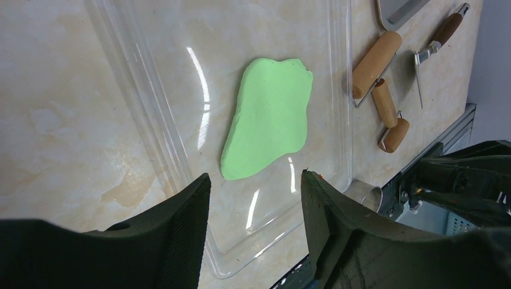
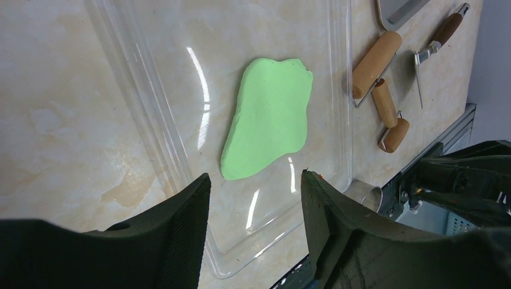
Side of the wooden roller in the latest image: right.
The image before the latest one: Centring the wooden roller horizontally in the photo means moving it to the left.
